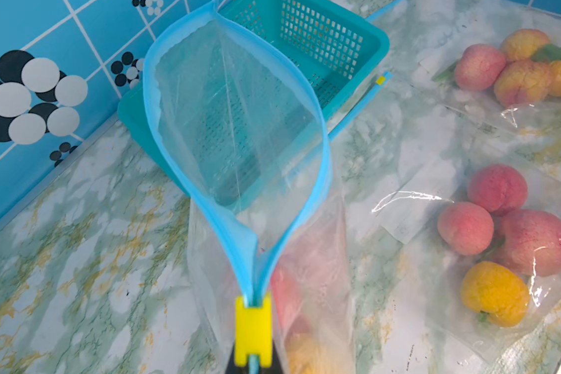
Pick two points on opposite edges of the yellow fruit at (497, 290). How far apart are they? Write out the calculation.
True size ≈ 5.2 cm
Edges: (484, 312), (510, 270)
Size in pixels = √((510 − 484)² + (312 − 270)²) = 49 px
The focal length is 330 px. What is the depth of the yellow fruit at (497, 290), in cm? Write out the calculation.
Depth = focal length × true size ÷ size in pixels = 330 × 5.2 ÷ 49 = 35.0 cm
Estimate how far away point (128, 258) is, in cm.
51.2
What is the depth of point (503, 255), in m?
0.393
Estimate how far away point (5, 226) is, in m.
0.576
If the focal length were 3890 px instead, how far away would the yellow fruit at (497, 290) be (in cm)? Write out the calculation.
Depth = focal length × true size ÷ size in pixels = 3890 × 5.2 ÷ 49 = 412.8 cm
